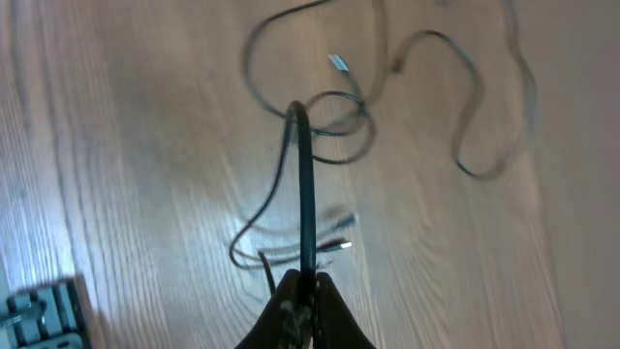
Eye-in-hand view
1. what depth is pixel (416, 135) at
505 millimeters
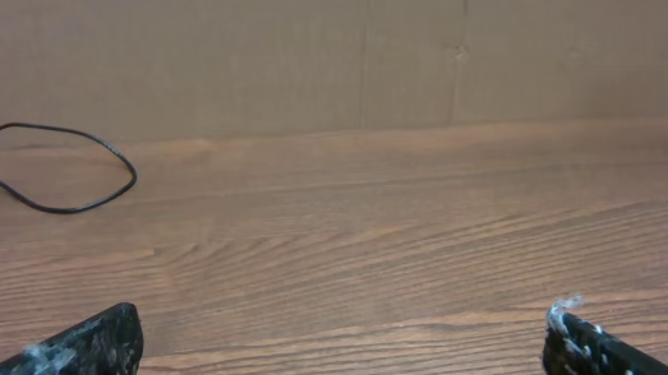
2. what depth is pixel (204, 218) at
433 millimeters
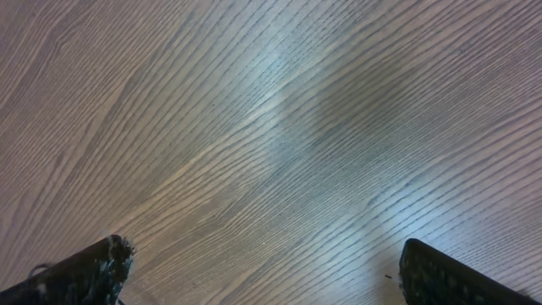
3. what depth is pixel (149, 102) at
327 millimeters
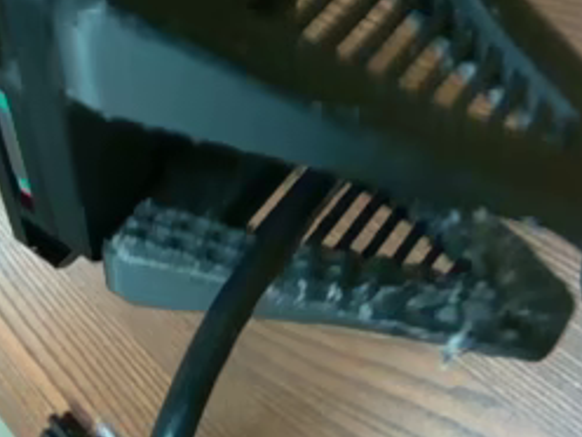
4. what depth is pixel (116, 332) at
535 millimeters
